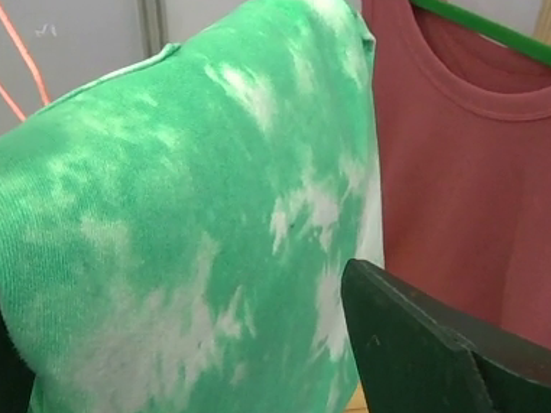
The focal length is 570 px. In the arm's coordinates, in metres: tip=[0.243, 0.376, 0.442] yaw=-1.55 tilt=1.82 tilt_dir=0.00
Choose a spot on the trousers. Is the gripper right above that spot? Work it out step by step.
Trousers: pixel (195, 237)
Spot straight below the gripper: (194, 277)
Offset right in the image ≈ 0.000 m
Offset up in the image ≈ 0.009 m
Image right, in the arm's axes = (cos(yaw), sin(yaw)) = (cos(-1.55), sin(-1.55)) = (0.021, -1.000)
Image up, in the arm's axes = (-sin(yaw), cos(yaw)) = (1.000, 0.021)
Move = offset right · image right + offset up · image up = 0.000 · (0.021, -1.000) + 0.009 · (1.000, 0.021) = (0.009, 0.000) m
Goal = tip + move = (0.243, 0.376) + (0.009, 0.000) = (0.252, 0.376) m
Distance to move = √(0.009² + 0.000²) = 0.009 m
Lined up (within 0.02 m)? 0.009 < 0.02, so yes
